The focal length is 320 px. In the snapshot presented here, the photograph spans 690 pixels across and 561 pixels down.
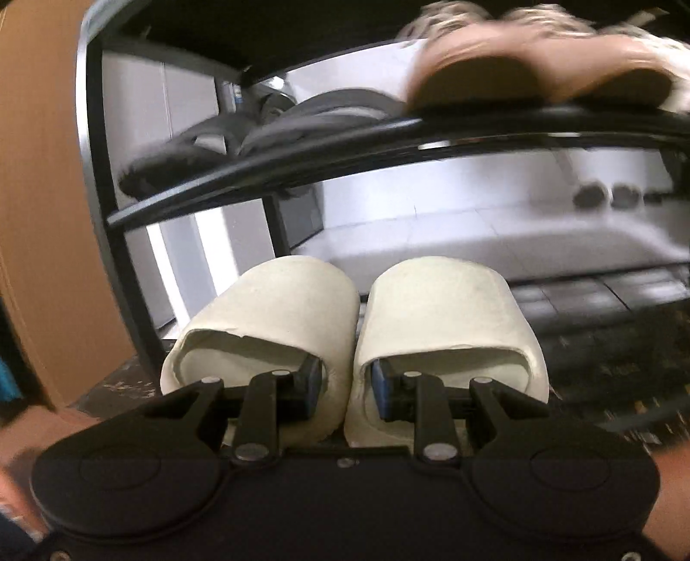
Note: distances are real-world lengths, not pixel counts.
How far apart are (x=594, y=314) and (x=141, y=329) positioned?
1.906 ft

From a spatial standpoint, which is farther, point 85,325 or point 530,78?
point 85,325

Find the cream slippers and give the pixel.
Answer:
(444, 315)

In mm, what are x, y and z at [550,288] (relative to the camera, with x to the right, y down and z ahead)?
(372, 10, 499)

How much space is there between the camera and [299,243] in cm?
138.1

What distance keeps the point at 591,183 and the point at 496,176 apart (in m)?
0.46

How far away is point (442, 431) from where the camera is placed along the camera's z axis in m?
0.06

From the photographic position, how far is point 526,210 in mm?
1171

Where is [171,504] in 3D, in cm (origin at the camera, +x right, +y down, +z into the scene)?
(-2.8, 3.6, 3.7)

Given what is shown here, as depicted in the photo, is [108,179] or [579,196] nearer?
[108,179]

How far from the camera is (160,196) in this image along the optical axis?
18.8 cm

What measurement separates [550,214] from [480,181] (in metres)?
0.41

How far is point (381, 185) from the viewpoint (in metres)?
1.50

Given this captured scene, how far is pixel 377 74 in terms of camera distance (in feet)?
4.25

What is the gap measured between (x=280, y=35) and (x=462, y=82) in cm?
31.7

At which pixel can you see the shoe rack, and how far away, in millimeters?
[267, 173], 168 millimeters

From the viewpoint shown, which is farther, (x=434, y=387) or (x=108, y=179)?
(x=108, y=179)

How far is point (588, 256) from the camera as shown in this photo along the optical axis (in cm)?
59.7

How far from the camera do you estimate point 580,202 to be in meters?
1.04
